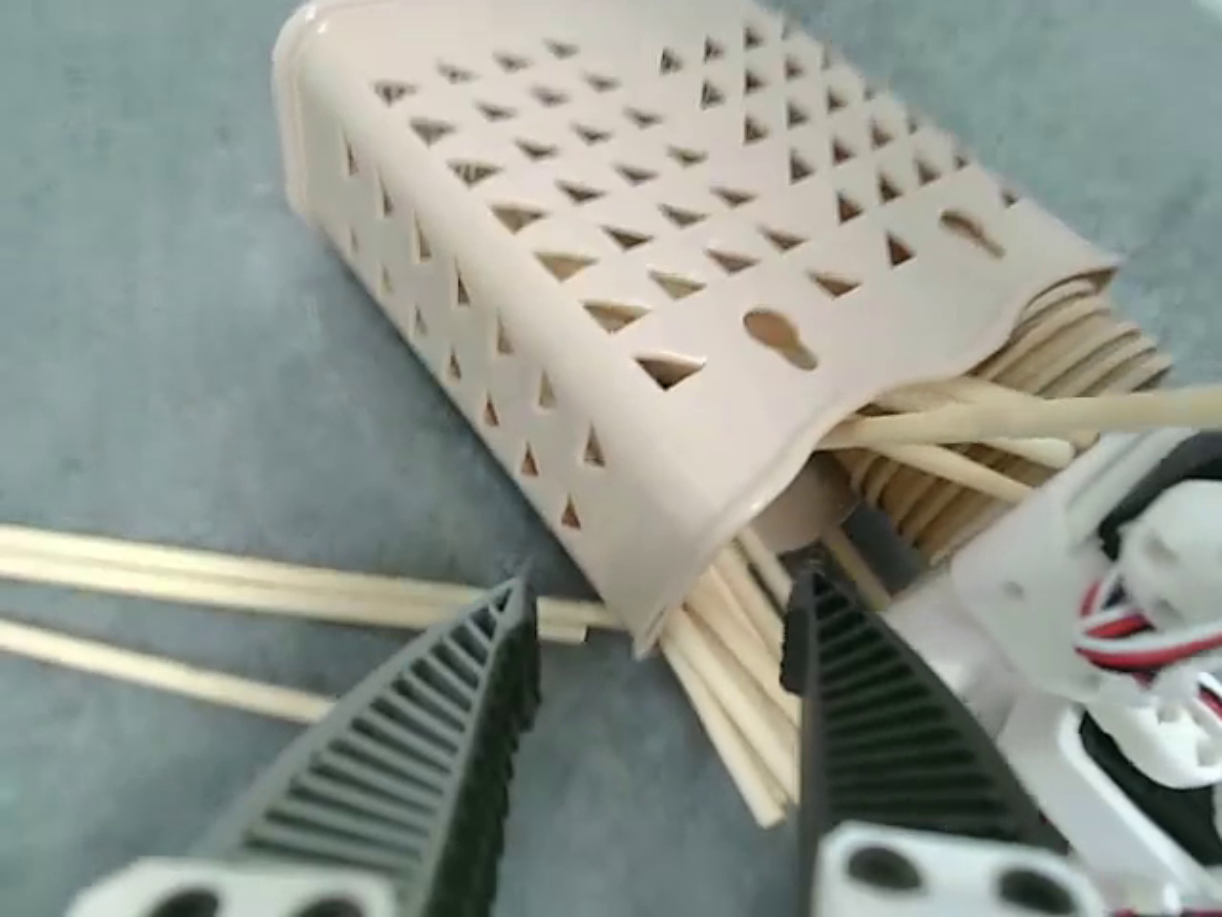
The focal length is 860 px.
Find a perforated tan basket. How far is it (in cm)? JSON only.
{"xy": [646, 228], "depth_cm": 15.0}
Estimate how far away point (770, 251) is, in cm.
15.2
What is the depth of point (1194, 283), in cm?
26.4
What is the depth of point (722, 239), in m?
0.152
